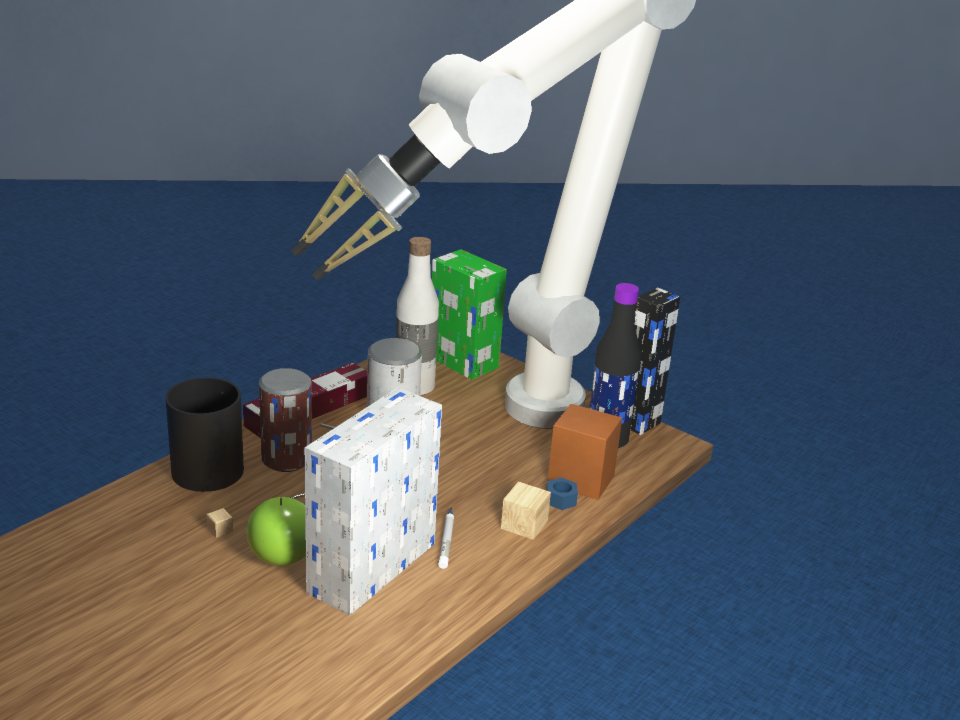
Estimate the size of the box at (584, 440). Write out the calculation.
Actual span ≈ 10.6 cm
Opposite edges: (578, 490), (589, 409)
Span in the image = sqrt((589 - 578)^2 + (490 - 409)^2) = 82 px
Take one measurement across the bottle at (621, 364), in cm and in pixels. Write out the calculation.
Actual span ≈ 5.8 cm
Opposite edges: (595, 361), (638, 367)
Span in the image = sqrt((638 - 595)^2 + (367 - 361)^2) = 43 px
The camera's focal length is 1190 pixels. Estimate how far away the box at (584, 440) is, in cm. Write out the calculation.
Depth = focal length * actual span / span in the image = 1190 * 10.6 / 82 = 153.8 cm
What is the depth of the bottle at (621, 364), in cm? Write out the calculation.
Depth = focal length * actual span / span in the image = 1190 * 5.8 / 43 = 160.5 cm
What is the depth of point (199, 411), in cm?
153.5
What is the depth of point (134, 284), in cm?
359.4
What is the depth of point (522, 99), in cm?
130.1
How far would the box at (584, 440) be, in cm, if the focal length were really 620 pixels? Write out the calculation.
Depth = focal length * actual span / span in the image = 620 * 10.6 / 82 = 80.1 cm
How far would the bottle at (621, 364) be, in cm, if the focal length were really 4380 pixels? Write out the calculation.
Depth = focal length * actual span / span in the image = 4380 * 5.8 / 43 = 590.8 cm
